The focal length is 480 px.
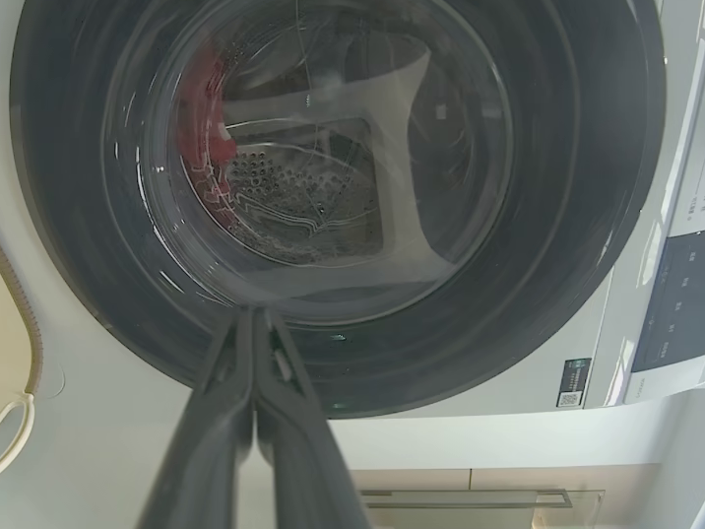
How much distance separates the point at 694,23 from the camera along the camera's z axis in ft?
1.205

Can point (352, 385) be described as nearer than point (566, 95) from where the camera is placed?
No

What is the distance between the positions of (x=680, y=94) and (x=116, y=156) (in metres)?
0.423

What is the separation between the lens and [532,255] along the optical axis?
1.288ft

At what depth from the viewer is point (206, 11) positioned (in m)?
0.319

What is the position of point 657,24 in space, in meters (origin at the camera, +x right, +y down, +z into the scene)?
(0.175, -0.140, 0.313)

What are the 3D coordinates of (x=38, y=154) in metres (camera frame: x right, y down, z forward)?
(-0.220, -0.079, 0.300)

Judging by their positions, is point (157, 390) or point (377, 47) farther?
point (157, 390)

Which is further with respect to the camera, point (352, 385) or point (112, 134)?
point (352, 385)

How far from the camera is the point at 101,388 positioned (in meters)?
0.445

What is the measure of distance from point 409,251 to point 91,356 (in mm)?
315

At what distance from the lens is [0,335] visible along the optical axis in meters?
0.396

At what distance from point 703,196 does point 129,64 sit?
0.451m

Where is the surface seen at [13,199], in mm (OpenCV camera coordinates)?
(-278, -55, 347)

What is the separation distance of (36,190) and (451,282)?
33.0 centimetres

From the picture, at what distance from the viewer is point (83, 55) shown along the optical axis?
288 millimetres

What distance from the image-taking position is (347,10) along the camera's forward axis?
0.338 m

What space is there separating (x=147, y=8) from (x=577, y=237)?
34.0cm

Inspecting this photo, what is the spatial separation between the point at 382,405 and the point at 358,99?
10.28 inches

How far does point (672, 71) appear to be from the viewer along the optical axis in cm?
37.7

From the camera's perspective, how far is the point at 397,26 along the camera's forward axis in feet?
1.136
